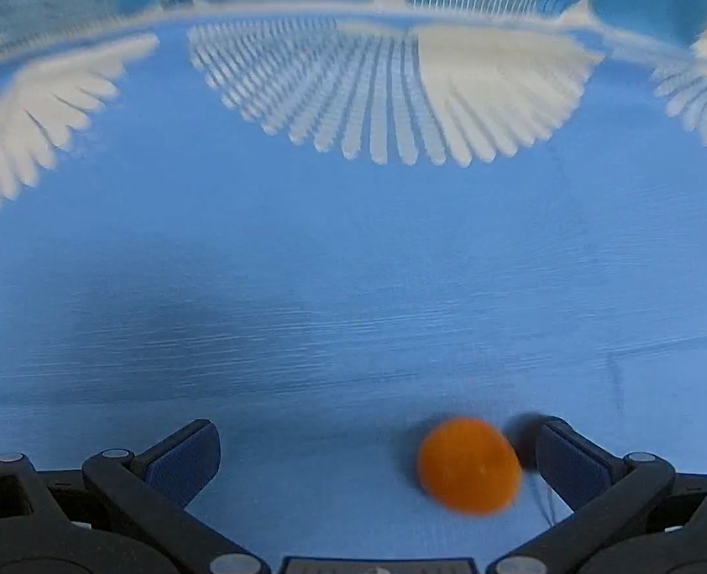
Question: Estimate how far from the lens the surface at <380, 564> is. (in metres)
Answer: It's 0.060 metres away.

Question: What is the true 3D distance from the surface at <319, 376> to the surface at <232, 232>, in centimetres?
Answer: I'd say 7.8 centimetres.

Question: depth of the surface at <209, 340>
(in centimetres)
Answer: That's 19.6 centimetres.

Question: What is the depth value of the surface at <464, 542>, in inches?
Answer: The depth is 6.4 inches.

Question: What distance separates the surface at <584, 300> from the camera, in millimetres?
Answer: 211 millimetres.

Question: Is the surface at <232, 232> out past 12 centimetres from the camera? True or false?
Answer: true

